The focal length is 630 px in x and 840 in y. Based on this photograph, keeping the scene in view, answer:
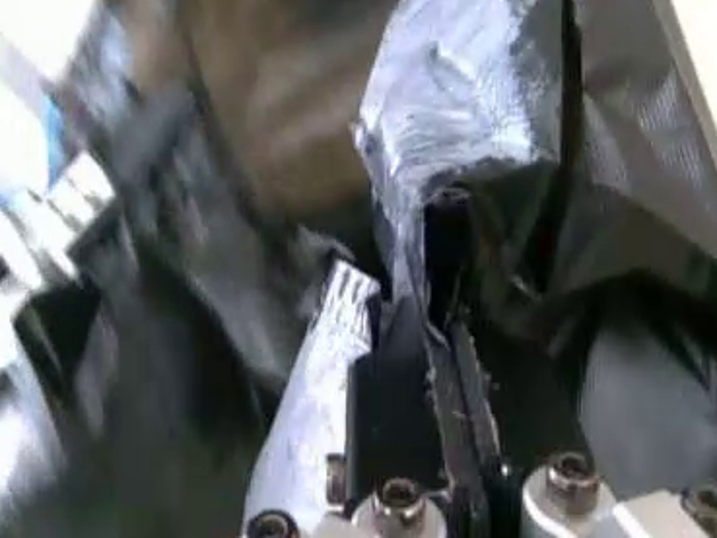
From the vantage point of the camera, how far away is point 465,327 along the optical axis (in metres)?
0.125

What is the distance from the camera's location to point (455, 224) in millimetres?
123

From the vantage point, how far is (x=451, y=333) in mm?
127

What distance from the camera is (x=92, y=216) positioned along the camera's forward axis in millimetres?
217

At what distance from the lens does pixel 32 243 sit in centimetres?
20.9
